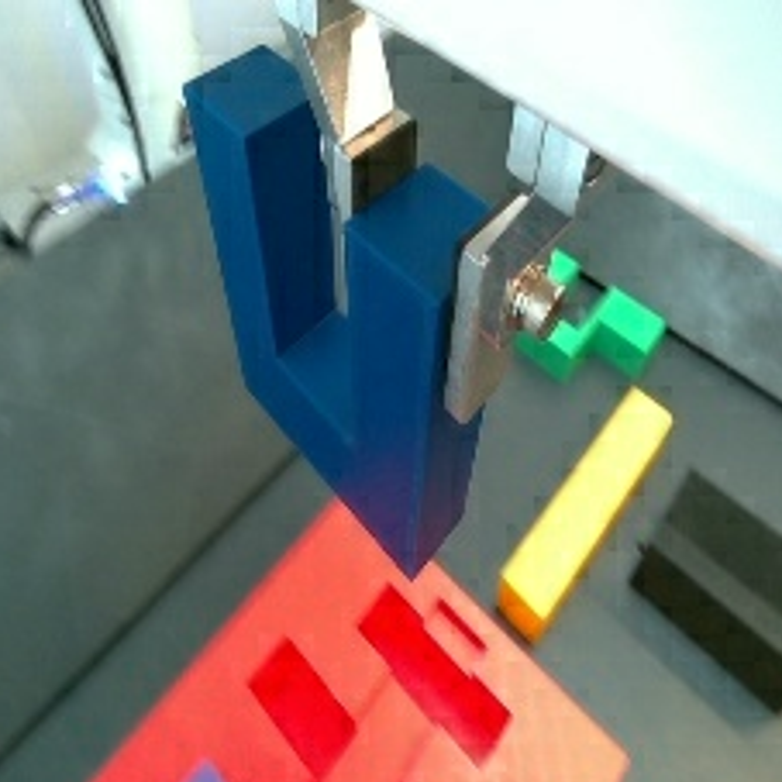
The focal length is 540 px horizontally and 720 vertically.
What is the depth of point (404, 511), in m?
0.18
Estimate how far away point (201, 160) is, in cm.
18.2
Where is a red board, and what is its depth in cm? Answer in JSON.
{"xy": [373, 721], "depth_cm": 34.0}
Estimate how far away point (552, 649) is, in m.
0.41
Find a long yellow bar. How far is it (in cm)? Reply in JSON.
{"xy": [590, 501], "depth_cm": 42.9}
